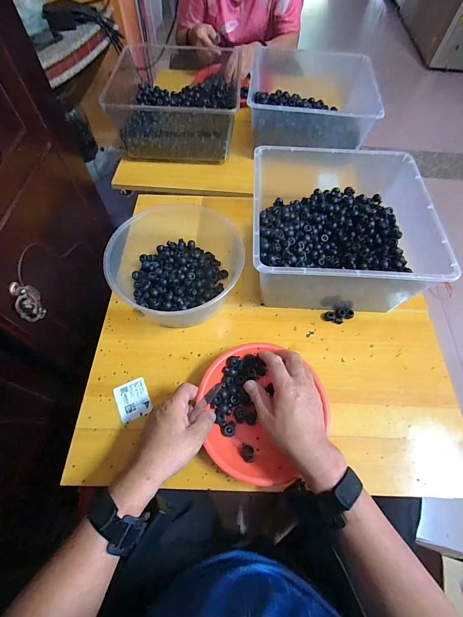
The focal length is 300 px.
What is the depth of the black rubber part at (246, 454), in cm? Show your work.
Edge pixels: (247, 444), (247, 462)
True span ~ 2.8 cm
Span in pixels = 462 - 444 = 18 px
Depth = focal length * true span / span in pixels = 300 * 2.8 / 18 = 46.7 cm
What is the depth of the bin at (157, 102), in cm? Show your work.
Edge pixels: (99, 101), (240, 101)
True span ~ 36.7 cm
Span in pixels = 240 - 99 = 141 px
Depth = focal length * true span / span in pixels = 300 * 36.7 / 141 = 78.1 cm
